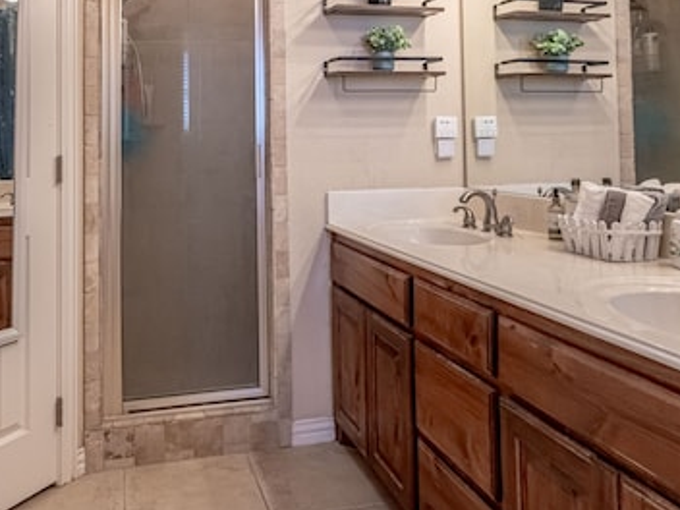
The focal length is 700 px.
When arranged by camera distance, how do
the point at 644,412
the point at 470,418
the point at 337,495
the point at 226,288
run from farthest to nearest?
the point at 226,288
the point at 337,495
the point at 470,418
the point at 644,412

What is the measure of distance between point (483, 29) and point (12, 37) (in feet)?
5.54

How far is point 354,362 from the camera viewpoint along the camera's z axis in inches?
96.8

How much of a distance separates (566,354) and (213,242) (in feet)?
6.29

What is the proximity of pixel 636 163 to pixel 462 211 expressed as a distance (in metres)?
0.89

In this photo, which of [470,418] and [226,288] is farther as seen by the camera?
[226,288]

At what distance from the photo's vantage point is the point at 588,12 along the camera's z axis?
2225 millimetres

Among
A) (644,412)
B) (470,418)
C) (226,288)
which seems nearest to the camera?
(644,412)

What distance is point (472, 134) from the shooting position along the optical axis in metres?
2.83

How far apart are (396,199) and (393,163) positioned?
151 millimetres

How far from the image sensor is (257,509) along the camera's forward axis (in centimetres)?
230

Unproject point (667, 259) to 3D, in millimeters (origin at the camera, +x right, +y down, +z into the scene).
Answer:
(812, 11, 1731)

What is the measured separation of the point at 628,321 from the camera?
1140mm

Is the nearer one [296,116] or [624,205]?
[624,205]

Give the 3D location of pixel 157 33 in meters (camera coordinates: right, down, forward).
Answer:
(-0.73, -0.89, 2.78)

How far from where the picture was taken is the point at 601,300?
1328mm

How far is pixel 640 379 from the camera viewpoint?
41.7 inches

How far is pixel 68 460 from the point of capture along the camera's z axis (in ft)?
8.19

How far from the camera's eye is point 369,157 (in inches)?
110

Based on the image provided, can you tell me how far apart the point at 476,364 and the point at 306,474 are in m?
1.18

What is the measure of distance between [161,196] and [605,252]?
1.76m

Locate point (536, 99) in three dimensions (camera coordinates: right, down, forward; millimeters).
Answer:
(720, -571, 2530)
